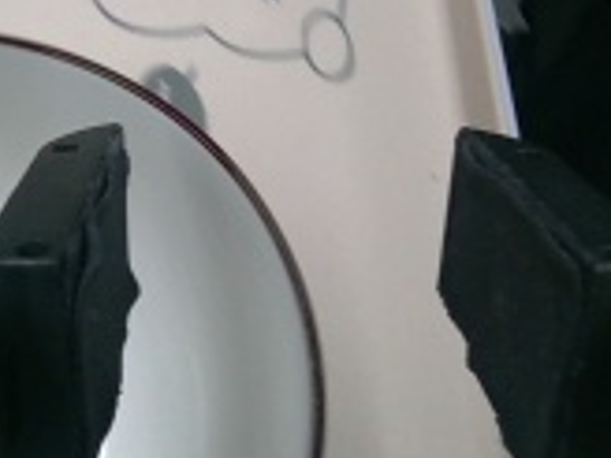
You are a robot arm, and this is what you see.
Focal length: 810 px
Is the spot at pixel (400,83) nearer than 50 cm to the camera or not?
yes
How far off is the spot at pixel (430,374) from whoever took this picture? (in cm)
Depth: 19.2 cm.
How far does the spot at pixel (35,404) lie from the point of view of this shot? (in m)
It's about 0.078 m away.
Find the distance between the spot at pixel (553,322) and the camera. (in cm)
Roughly 8.6 cm from the viewpoint.
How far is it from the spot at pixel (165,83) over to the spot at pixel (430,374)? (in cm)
Just about 9.7 cm.
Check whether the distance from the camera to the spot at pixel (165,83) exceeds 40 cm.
no
